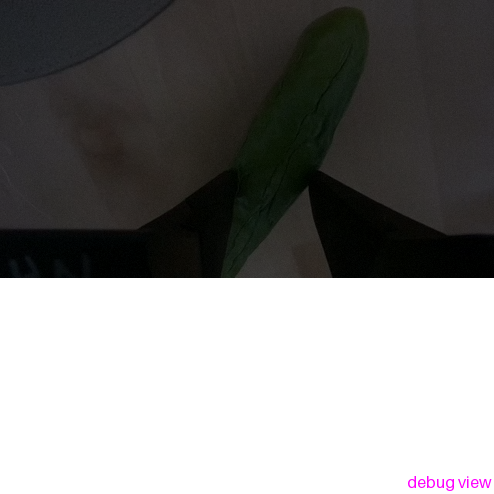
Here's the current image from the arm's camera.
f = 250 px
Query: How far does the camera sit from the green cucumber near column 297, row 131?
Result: Close to 9.2 cm.
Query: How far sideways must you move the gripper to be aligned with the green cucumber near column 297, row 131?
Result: About 0.8 cm to the right.
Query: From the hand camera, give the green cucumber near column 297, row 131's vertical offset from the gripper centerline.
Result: Shift 2.7 cm up to line up.
